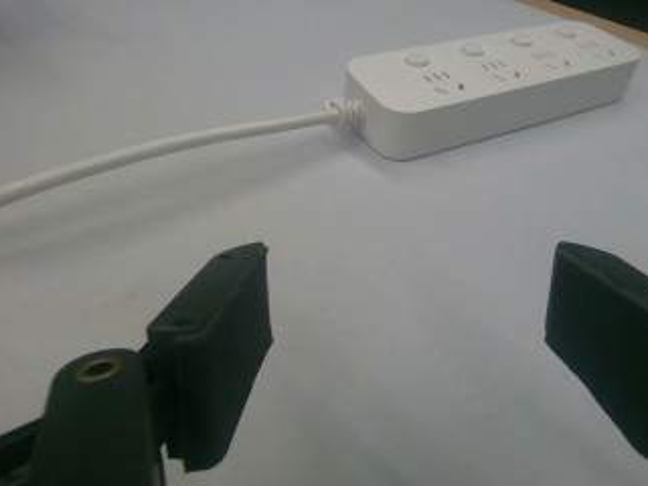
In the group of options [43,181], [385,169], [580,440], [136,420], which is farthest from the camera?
[385,169]

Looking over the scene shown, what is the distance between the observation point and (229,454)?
0.464 feet

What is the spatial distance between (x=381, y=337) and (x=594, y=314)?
97mm

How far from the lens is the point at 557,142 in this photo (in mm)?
258

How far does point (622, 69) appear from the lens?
0.275 metres

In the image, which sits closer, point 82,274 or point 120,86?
point 82,274

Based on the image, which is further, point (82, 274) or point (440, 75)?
point (440, 75)

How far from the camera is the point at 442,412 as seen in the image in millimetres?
149

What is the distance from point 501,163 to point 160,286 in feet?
0.618

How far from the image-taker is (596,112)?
283 mm

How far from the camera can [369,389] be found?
15.5 centimetres

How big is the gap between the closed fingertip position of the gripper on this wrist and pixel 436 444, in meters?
0.069

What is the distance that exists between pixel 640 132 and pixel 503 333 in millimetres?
198

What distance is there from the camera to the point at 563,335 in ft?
0.289

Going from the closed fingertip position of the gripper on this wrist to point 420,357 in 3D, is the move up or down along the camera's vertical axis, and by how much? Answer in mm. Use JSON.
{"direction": "down", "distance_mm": 35}

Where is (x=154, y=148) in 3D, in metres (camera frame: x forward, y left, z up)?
(0.201, 0.074, 0.042)

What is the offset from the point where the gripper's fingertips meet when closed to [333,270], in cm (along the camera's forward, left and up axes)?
(8.1, 1.4, -0.3)

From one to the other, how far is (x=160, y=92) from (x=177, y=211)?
0.115 metres

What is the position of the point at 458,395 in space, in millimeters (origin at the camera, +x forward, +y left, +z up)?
(153, -48, -55)

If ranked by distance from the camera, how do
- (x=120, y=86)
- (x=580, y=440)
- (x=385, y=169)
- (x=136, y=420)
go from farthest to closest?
(x=120, y=86), (x=385, y=169), (x=580, y=440), (x=136, y=420)

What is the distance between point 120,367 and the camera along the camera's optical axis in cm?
6.6

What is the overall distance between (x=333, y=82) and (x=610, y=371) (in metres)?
0.265

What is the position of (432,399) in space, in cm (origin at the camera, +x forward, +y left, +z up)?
(15.2, -3.8, -5.6)

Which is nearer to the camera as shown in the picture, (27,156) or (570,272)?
(570,272)

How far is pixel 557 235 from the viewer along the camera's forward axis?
0.672 ft

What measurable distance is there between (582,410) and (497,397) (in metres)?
0.030

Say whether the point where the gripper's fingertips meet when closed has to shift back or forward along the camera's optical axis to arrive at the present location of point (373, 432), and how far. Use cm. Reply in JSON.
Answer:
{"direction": "forward", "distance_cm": 3.4}
